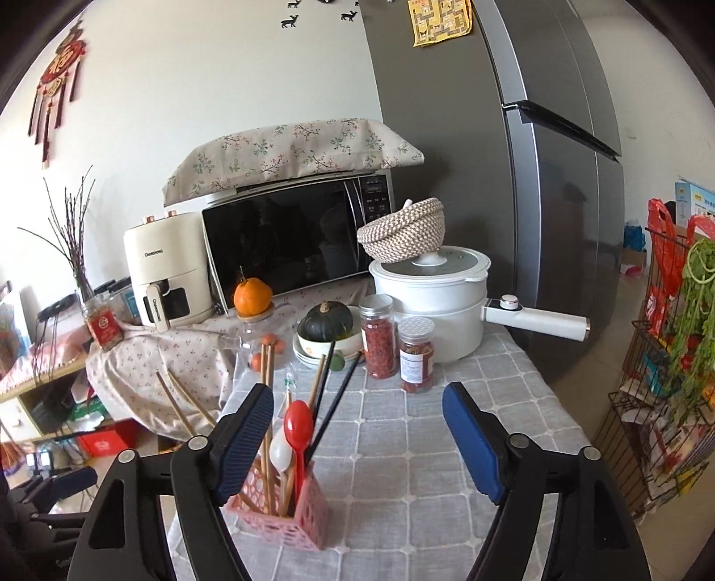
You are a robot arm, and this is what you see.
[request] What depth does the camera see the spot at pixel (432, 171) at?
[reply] 717 mm
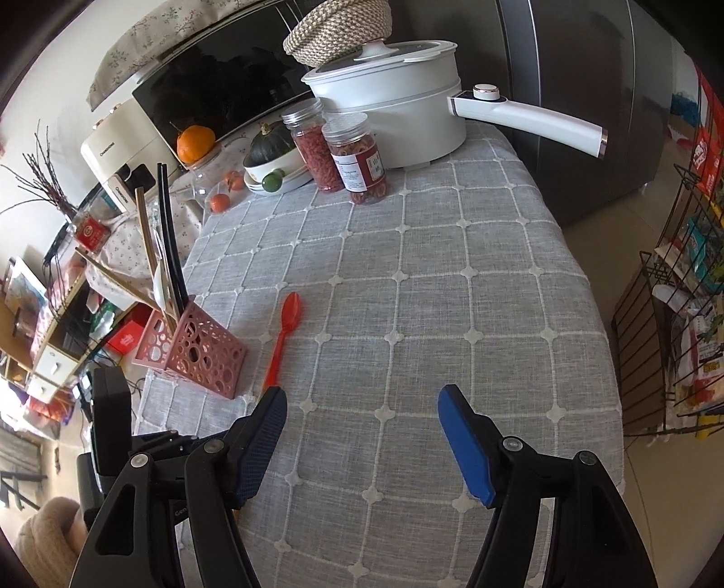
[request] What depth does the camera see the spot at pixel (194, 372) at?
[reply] 227 mm
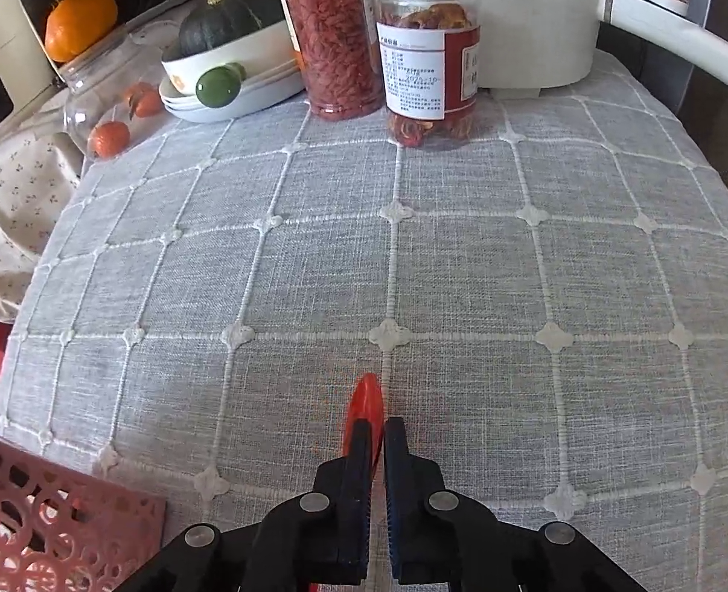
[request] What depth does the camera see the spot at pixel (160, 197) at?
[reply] 248 mm
